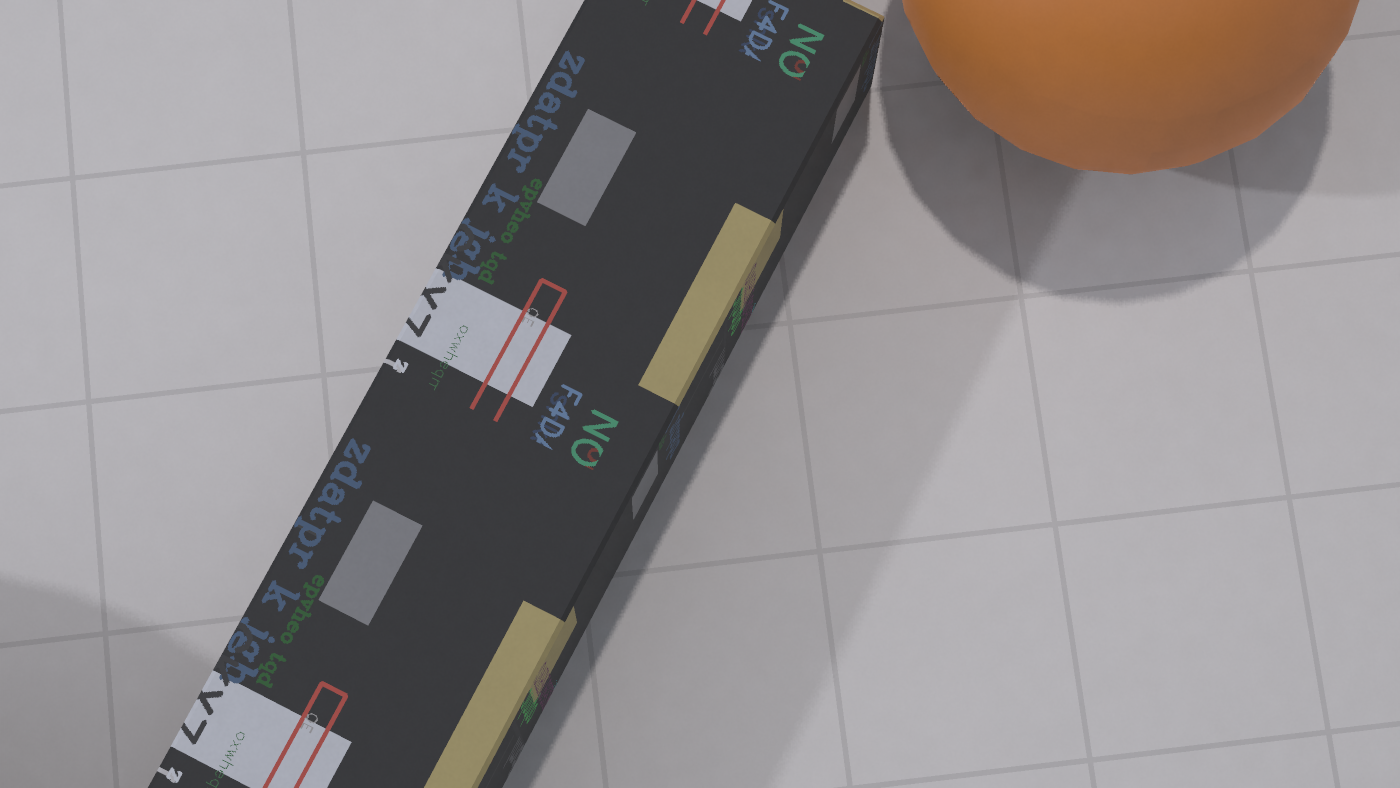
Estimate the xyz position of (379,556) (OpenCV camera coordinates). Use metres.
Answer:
(-0.052, 0.026, 0.483)

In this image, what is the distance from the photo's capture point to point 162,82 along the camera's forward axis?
54.1 cm

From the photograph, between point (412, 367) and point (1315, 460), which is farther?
point (1315, 460)

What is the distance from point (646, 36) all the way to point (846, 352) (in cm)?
6.9

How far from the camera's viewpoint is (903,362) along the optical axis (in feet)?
1.737

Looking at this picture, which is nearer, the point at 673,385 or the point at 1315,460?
the point at 673,385

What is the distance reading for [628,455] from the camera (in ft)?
1.598

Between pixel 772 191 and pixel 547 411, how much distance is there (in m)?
0.053

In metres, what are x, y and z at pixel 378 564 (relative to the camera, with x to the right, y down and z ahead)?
(-0.052, 0.028, 0.483)

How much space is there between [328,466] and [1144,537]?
0.145 metres

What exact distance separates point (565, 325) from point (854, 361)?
6.3 cm

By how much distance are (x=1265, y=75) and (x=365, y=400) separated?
0.516ft

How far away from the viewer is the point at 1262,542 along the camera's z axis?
1.714 ft

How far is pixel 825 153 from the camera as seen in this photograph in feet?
1.708

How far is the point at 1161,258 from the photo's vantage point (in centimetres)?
53.4

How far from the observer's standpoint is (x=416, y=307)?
19.42 inches

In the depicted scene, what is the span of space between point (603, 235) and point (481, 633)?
70 mm

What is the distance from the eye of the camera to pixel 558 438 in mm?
488

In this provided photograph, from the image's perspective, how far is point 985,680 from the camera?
516mm

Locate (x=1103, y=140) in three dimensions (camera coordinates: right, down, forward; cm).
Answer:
(6.7, -4.2, 49.3)

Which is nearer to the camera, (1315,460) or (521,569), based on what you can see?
(521,569)
